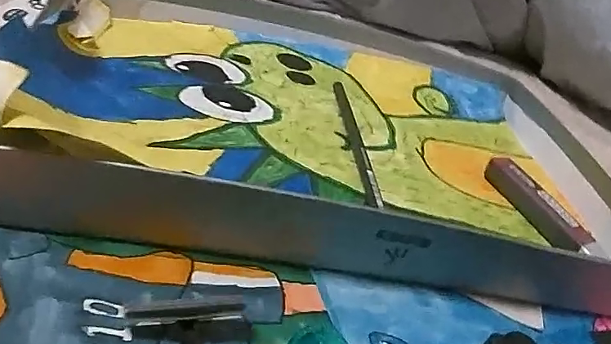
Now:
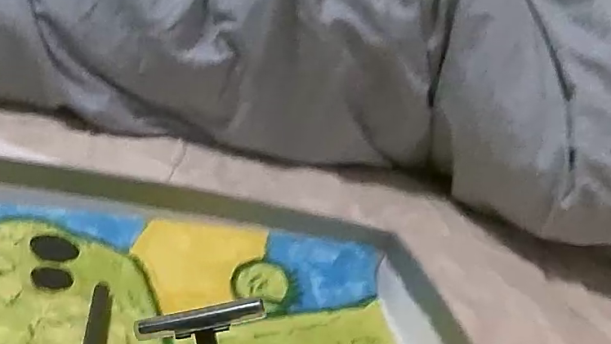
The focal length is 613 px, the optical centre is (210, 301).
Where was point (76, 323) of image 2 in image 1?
[328, 102]
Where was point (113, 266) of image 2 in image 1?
[338, 76]
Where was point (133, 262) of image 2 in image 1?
[349, 76]
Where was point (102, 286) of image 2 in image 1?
[338, 84]
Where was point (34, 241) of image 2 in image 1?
[279, 56]
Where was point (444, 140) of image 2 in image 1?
[538, 28]
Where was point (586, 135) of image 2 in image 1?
out of view
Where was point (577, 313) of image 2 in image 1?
out of view
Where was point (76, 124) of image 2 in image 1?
out of view
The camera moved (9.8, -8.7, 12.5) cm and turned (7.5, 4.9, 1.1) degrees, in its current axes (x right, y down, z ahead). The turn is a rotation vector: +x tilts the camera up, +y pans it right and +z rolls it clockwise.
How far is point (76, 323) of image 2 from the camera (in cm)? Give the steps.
In image 1: (328, 102)
Lens distortion: too large to triangulate
Estimated depth: about 26.2 cm
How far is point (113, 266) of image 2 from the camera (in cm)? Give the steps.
In image 1: (338, 76)
Lens distortion: too large to triangulate
Estimated depth: about 30.0 cm
